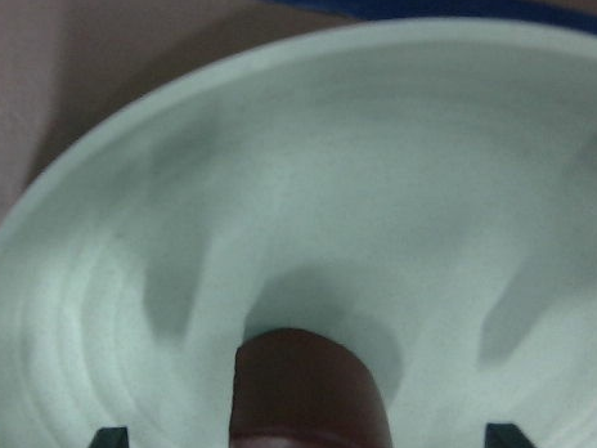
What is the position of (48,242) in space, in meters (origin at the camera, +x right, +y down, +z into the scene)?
(-0.053, 0.004, 0.122)

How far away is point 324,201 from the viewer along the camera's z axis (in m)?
0.137

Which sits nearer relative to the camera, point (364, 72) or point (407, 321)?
point (364, 72)

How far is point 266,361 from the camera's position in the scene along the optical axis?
0.478 feet

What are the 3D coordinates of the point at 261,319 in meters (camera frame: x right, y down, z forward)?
(-0.010, 0.025, 0.157)

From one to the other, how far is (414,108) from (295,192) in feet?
0.104

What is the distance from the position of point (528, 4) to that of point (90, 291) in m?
0.116

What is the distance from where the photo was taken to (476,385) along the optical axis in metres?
0.178

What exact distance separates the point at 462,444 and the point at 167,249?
11.8 cm

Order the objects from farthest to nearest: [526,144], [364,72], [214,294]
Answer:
1. [214,294]
2. [526,144]
3. [364,72]

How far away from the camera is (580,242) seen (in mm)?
149

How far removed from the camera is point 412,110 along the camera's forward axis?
12.3 centimetres

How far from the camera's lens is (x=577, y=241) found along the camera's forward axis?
0.487 feet

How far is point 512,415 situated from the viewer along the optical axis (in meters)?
0.186

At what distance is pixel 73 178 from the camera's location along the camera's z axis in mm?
104

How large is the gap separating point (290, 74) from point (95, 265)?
0.230 feet

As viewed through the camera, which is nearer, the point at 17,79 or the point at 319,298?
the point at 17,79

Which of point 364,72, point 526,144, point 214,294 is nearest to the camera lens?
point 364,72

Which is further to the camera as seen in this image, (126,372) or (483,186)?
(126,372)

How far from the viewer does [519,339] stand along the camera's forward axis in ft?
0.550

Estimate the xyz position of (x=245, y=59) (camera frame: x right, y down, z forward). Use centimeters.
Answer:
(-0.8, -2.6, 9.3)

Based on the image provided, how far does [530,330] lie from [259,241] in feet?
0.261
